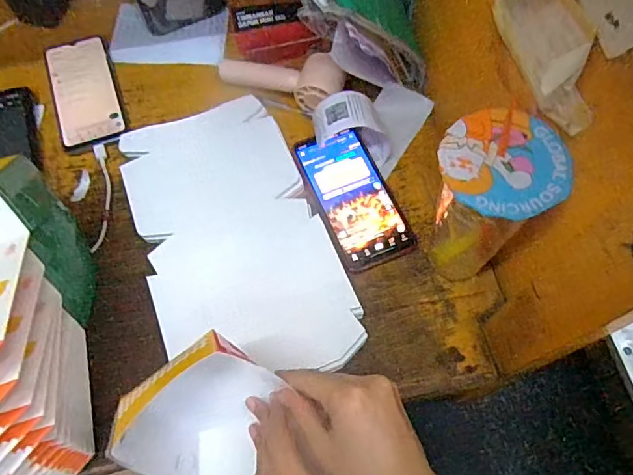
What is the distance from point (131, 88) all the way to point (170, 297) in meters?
0.279

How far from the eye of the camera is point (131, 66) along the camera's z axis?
61.5 cm

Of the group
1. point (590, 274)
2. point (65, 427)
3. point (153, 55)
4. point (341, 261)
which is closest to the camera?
point (590, 274)

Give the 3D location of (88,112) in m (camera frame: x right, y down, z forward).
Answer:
(-0.264, -0.145, 0.571)

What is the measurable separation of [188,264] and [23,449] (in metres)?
0.208

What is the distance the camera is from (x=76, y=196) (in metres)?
0.542

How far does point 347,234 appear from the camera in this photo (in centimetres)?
50.7

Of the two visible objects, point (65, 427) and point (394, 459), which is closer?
point (394, 459)

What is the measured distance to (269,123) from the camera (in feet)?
1.849

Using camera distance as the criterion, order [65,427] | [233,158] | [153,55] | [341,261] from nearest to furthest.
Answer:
[65,427] < [341,261] < [233,158] < [153,55]

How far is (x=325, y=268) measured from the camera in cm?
48.9

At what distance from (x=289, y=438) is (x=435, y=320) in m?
0.198

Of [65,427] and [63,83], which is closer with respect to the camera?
[65,427]

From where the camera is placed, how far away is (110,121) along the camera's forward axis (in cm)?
57.1

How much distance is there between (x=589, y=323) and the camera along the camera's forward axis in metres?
0.305

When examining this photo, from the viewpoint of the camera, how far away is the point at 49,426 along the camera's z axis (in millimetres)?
354

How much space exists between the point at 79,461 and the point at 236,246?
0.762ft

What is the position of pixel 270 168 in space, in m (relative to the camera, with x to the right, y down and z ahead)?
(-0.051, -0.076, 0.541)

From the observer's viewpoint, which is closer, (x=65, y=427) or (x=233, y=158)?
(x=65, y=427)

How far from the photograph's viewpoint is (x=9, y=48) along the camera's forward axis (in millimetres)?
630

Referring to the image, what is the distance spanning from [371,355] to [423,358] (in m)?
0.049

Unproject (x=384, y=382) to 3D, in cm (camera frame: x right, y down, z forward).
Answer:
(4.5, 9.5, 32.0)

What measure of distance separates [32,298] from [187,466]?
185 millimetres
